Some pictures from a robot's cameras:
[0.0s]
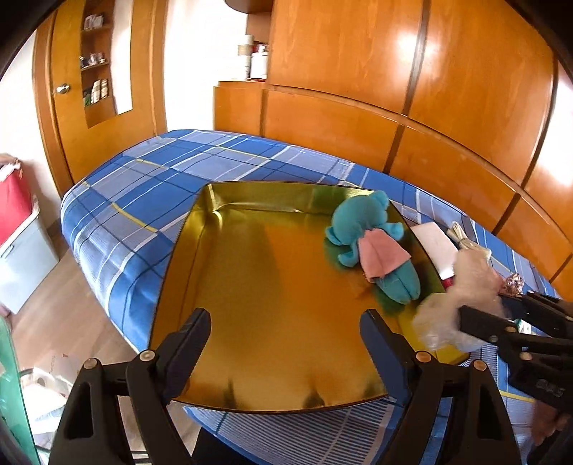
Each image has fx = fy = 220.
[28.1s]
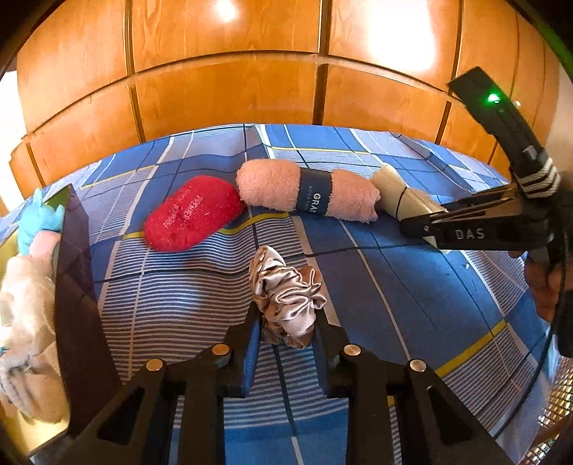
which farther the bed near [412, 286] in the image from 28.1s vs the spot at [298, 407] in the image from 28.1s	bed near [412, 286] in the image from 28.1s
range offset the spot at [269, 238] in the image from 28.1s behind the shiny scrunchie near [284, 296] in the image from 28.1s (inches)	3
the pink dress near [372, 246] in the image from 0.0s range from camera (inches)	10
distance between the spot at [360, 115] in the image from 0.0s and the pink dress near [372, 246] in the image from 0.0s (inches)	16
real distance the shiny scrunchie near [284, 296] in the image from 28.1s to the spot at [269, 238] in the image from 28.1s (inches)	3
